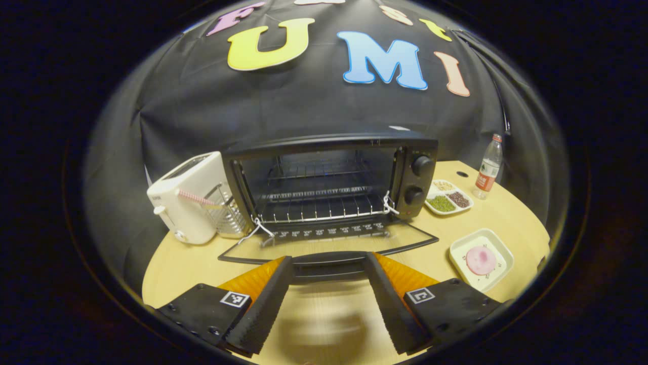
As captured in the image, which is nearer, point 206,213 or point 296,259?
point 296,259

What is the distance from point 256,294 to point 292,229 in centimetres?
23.3

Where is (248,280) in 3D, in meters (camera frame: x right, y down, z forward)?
(-0.055, 0.078, 0.090)

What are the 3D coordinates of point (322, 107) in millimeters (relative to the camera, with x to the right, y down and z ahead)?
(-5, -276, 450)

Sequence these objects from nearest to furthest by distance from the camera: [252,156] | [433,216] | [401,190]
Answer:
[252,156] → [401,190] → [433,216]

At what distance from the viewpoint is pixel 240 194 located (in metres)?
0.237

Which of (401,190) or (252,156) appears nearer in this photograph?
(252,156)

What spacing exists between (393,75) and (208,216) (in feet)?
2.320

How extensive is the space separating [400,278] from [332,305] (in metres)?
0.136

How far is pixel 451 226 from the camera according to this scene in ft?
0.831

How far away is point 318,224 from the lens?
312 millimetres

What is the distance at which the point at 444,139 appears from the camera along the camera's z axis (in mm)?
524

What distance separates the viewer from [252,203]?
26.2 centimetres

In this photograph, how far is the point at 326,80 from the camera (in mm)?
403

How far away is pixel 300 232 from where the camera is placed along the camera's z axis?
29.8 cm

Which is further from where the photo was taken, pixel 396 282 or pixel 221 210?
pixel 221 210

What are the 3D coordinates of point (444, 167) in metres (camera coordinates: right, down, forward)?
(0.473, -0.082, 0.509)

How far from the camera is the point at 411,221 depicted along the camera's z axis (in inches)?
11.55

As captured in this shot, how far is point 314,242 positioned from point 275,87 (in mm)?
493

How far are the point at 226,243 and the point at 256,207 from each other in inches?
4.98

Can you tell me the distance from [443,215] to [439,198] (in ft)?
0.189

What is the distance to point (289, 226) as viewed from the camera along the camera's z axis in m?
0.312

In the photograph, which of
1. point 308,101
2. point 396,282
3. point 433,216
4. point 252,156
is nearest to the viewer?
point 396,282
